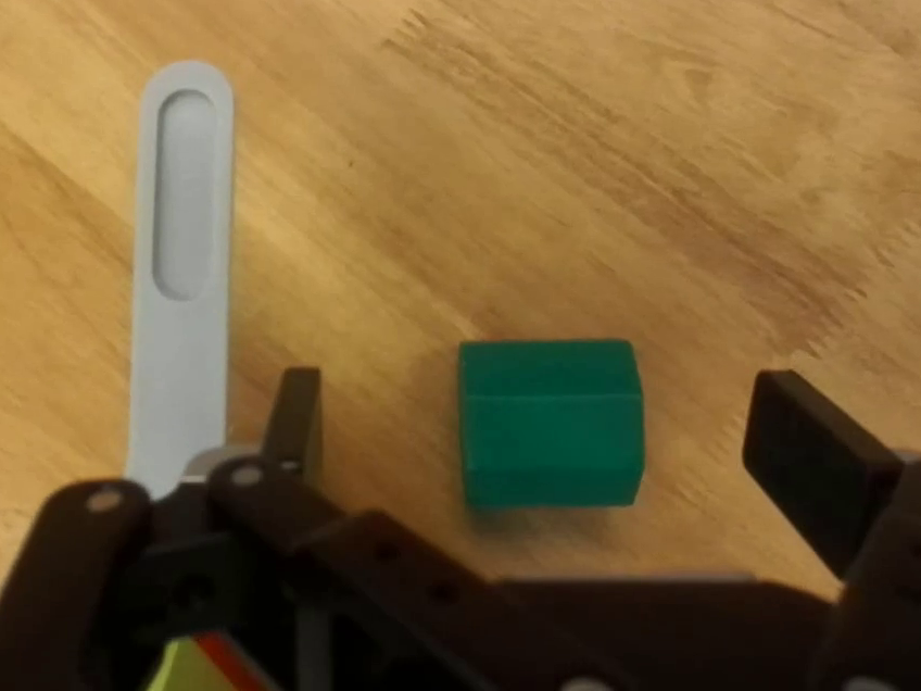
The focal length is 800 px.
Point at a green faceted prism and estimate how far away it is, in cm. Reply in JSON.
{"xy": [553, 426], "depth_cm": 16.7}
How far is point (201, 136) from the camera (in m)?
0.156
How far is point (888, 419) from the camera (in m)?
0.199
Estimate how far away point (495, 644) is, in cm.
7.5
